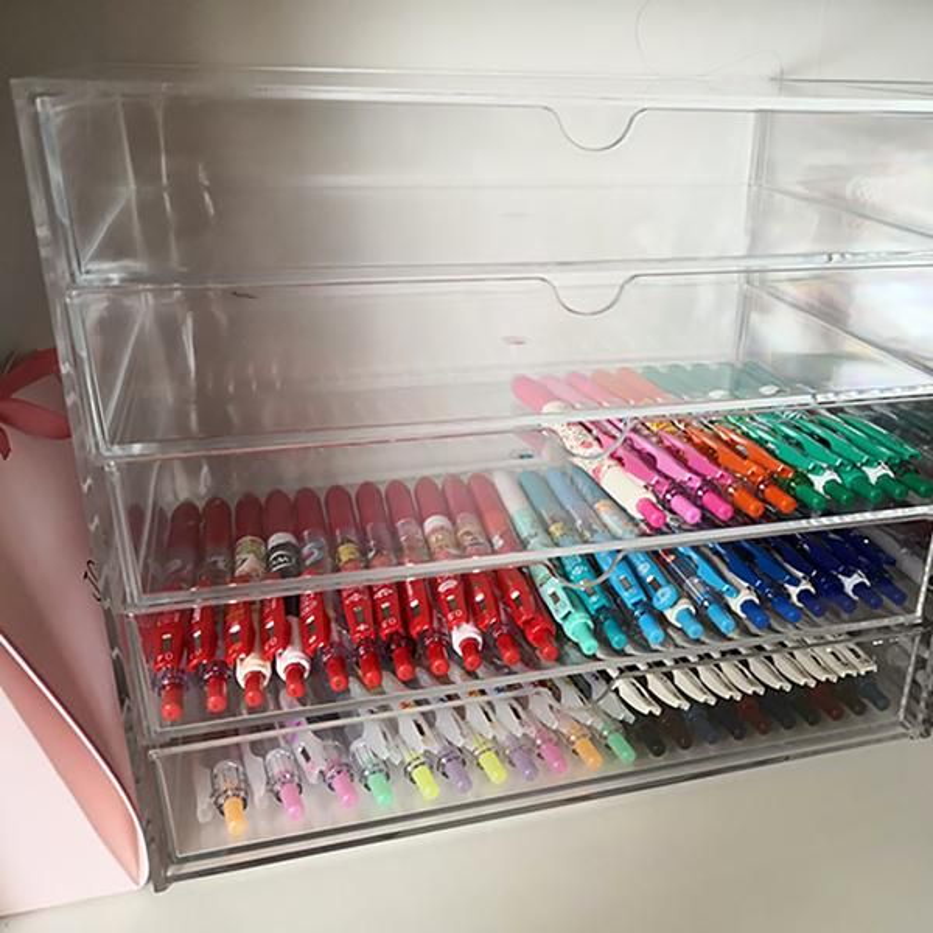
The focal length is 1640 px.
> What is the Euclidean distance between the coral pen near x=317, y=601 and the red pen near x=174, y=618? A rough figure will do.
Between the coral pen near x=317, y=601 and the red pen near x=174, y=618, the distance is 64 mm.
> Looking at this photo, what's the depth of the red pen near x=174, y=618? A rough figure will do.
Measured from the camera, the red pen near x=174, y=618 is 718 mm away.
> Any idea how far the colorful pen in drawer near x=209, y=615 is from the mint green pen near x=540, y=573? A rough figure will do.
The vector from the colorful pen in drawer near x=209, y=615 to the mint green pen near x=540, y=573 has a length of 154 mm.
